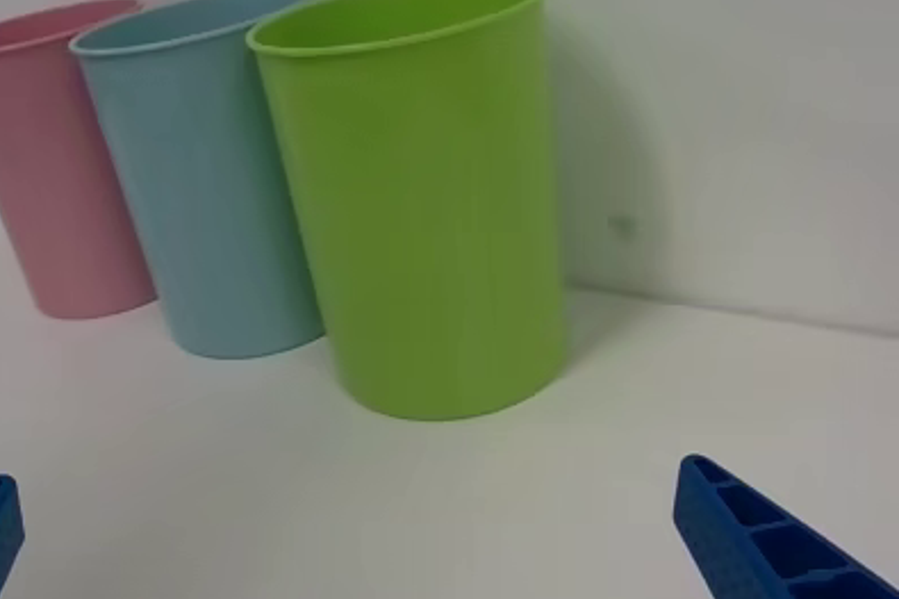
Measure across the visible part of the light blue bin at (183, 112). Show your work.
Real size ≈ 26.3 cm
Edge pixels: (185, 3), (260, 353)
Size in pixels = sqrt((260 - 185)^2 + (353 - 3)^2) = 358 px
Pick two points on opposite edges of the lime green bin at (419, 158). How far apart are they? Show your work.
Real size ≈ 14.2 cm
Edge pixels: (299, 215), (554, 185)
Size in pixels = sqrt((554 - 299)^2 + (215 - 185)^2) = 257 px
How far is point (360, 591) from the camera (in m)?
0.414
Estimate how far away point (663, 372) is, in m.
0.519
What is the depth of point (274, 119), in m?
0.493
